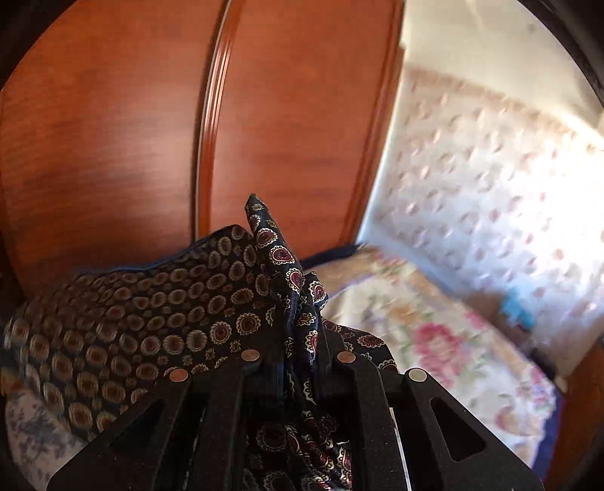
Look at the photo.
Q1. am i right that point <468, 135> is further from camera than point <339, 351>
A) Yes B) No
A1. A

Q2. am i right that point <434, 210> is further from camera than point <442, 297>
A) No B) Yes
A2. B

Q3. am i right that point <162, 82> is further from camera than point <442, 271>
A) No B) Yes
A3. A

Q4. depth of point <420, 74>
A) 47 inches B) 28 inches C) 78 inches D) 128 inches
A4. A

